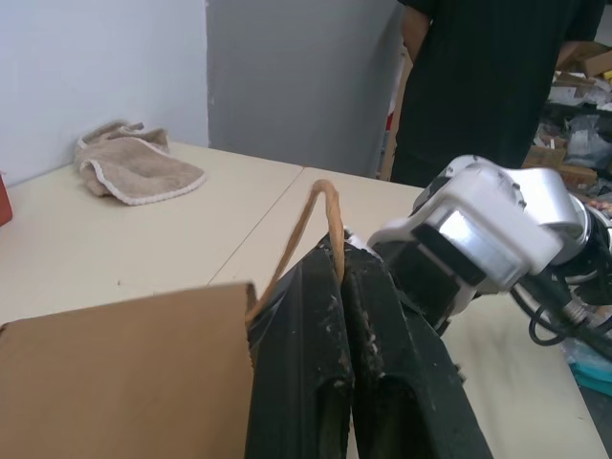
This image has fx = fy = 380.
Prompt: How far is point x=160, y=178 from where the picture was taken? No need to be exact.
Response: approx. 26 in

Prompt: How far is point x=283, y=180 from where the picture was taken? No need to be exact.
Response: approx. 29 in

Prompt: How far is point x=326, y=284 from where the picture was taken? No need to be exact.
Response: approx. 3 in

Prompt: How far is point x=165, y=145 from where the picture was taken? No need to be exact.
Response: approx. 32 in

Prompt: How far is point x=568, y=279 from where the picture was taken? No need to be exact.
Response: approx. 11 in

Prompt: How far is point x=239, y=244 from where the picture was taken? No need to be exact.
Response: approx. 20 in

